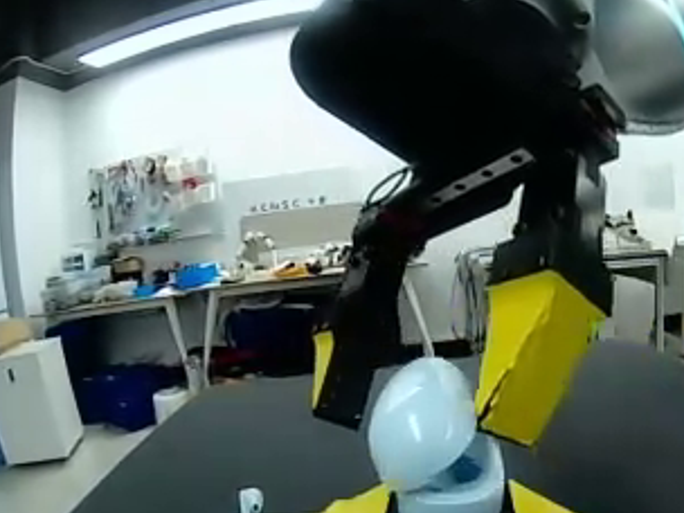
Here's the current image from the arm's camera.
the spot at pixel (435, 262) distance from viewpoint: 3.03 m.
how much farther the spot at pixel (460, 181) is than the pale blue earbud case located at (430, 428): 0.09 m.
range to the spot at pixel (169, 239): 3.31 m.
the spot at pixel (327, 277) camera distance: 2.56 m.
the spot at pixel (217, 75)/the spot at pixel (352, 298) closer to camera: The spot at pixel (352, 298).
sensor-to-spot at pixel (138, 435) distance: 2.46 m.
